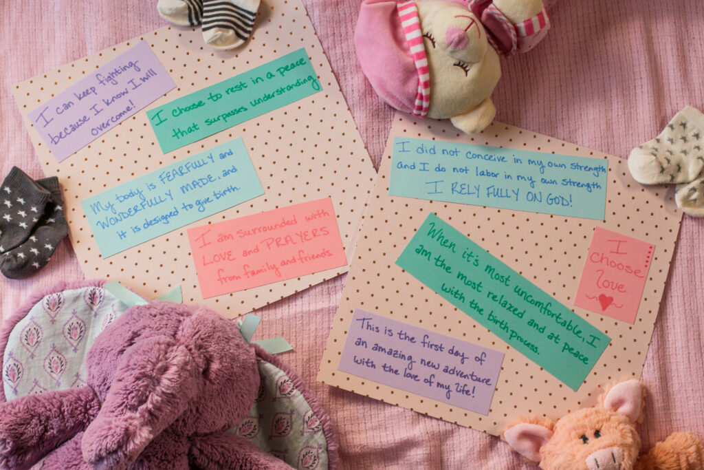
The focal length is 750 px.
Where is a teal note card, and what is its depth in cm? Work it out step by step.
Pixel: (498, 177)
Opposite edges: (392, 164), (604, 189)
Apparent size = √((604 − 392)² + (189 − 164)²) = 213 px
Actual size ≈ 22.2 cm
Distance from the camera = focal length × actual size ÷ apparent size = 750 × 22.2 ÷ 213 = 78.2 cm
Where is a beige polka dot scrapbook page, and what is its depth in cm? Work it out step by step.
Pixel: (500, 276)
Opposite edges: (328, 339), (680, 212)
Apparent size = √((680 − 328)² + (339 − 212)²) = 374 px
Actual size ≈ 38.5 cm
Distance from the camera = focal length × actual size ÷ apparent size = 750 × 38.5 ÷ 374 = 77.2 cm
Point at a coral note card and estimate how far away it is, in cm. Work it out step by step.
Pixel: (267, 248)
Opposite edges: (196, 263), (339, 231)
Apparent size = √((339 − 196)² + (263 − 231)²) = 147 px
Actual size ≈ 15.1 cm
Distance from the camera = focal length × actual size ÷ apparent size = 750 × 15.1 ÷ 147 = 77.0 cm
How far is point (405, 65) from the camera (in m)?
0.737
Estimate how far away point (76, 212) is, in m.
0.783
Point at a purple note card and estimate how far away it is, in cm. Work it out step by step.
Pixel: (420, 362)
Opposite edges: (346, 340), (495, 385)
Apparent size = √((495 − 346)² + (385 − 340)²) = 156 px
Actual size ≈ 15.9 cm
Distance from the camera = focal length × actual size ÷ apparent size = 750 × 15.9 ÷ 156 = 76.4 cm
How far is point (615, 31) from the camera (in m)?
0.801
